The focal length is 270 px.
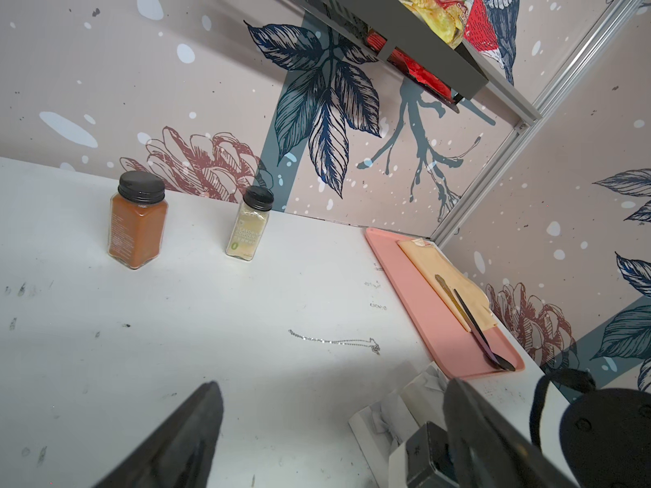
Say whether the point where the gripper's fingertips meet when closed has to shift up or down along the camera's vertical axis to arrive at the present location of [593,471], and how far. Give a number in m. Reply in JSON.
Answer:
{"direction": "down", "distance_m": 0.055}

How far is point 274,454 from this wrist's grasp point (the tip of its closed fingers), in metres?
0.233

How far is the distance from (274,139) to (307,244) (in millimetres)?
203

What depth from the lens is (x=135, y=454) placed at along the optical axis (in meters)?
0.067

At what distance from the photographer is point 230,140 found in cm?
50.4

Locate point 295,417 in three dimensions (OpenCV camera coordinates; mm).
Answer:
(-32, 179, 306)

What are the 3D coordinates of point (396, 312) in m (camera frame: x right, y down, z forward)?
(0.138, 0.123, 0.530)

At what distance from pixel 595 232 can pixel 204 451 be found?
0.845m

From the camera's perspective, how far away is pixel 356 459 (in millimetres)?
302

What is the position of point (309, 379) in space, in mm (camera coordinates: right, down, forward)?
(-19, 158, 347)

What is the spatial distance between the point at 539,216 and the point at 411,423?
656mm

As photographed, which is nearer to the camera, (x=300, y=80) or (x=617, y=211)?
(x=300, y=80)

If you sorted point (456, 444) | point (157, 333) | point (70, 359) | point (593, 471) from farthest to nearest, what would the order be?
point (157, 333), point (70, 359), point (593, 471), point (456, 444)

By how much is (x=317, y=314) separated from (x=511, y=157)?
28.50 inches

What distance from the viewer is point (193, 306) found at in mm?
347

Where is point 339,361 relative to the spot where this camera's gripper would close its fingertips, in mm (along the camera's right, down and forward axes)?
(18, 105, 291)

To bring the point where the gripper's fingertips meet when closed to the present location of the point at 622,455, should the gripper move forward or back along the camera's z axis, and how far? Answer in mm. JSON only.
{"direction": "forward", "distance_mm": 34}

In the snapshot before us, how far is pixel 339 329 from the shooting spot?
16.96 inches

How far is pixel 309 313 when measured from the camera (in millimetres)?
427

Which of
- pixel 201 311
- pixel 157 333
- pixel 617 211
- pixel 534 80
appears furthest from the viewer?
pixel 534 80

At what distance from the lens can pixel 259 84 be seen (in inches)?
18.41

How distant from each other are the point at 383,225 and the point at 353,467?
61.0 cm

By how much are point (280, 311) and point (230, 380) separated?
11.7 centimetres

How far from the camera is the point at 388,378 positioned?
40.3 centimetres

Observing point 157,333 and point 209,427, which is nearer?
point 209,427

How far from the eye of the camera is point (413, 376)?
428mm

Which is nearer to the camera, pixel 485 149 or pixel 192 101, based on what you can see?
pixel 192 101
